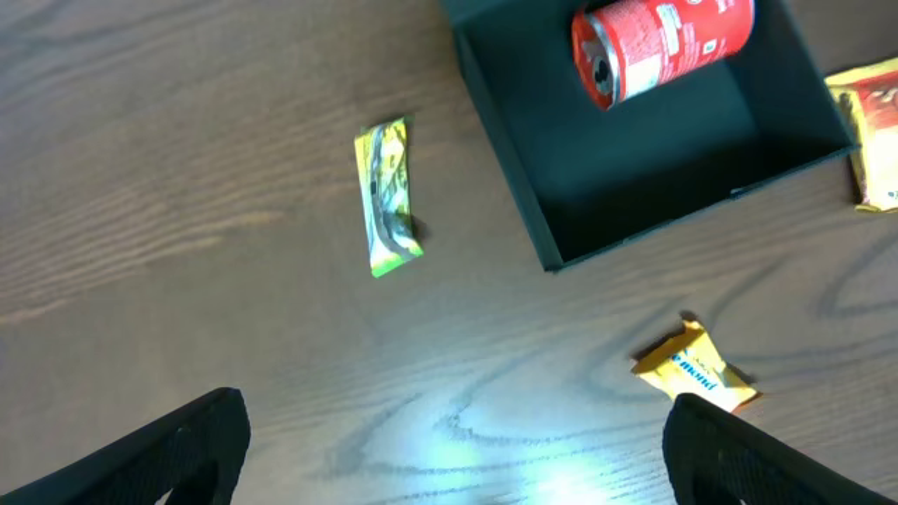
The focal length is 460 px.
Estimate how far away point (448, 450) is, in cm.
37.0
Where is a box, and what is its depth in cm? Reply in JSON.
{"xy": [615, 170], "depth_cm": 36.4}
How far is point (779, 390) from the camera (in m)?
0.345
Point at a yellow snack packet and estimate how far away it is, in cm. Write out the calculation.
Pixel: (862, 86)
Opposite edges: (862, 68), (862, 211)
Span in pixels = 211 - 68 = 143 px
Physical span ≈ 10.8 cm
Distance from the camera = focal length × physical span / span in pixels = 460 × 10.8 / 143 = 34.7 cm
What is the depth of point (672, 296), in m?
0.357
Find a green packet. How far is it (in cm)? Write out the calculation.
Pixel: (394, 247)
Opposite edges: (379, 125), (396, 266)
Span in pixels = √((396 - 379)² + (266 - 125)²) = 142 px
Physical span ≈ 11.2 cm
Distance from the camera = focal length × physical span / span in pixels = 460 × 11.2 / 142 = 36.3 cm
